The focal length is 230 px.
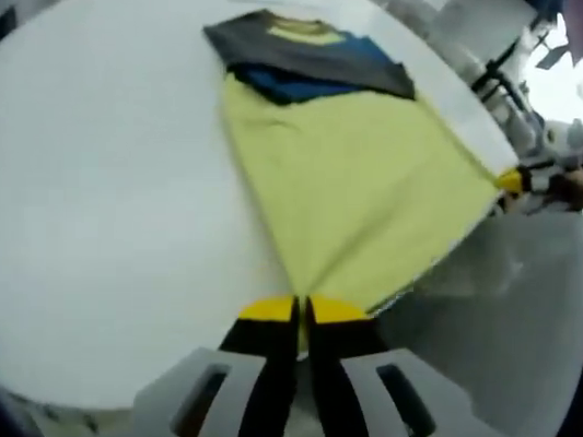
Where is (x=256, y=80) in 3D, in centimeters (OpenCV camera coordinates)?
(-3.7, -14.0, 20.6)

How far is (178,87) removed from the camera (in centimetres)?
19.2

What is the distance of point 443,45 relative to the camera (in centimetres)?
281.6

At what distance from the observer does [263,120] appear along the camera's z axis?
0.20m

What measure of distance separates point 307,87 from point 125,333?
0.29 meters

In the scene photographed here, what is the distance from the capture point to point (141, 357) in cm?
10.9

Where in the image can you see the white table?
(83, 182)

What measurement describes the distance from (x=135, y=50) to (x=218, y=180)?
247 mm

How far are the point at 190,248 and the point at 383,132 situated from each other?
236mm

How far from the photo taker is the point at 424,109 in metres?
0.31

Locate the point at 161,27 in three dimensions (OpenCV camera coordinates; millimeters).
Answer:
(-210, -288, 226)

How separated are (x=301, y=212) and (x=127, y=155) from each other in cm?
15.2

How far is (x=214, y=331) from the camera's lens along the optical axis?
13.2 cm

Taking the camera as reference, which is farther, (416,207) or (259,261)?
(416,207)

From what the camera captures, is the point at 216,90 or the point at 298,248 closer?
the point at 298,248

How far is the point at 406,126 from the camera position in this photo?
270mm

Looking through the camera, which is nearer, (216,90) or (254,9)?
(216,90)

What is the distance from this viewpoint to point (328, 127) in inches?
8.68
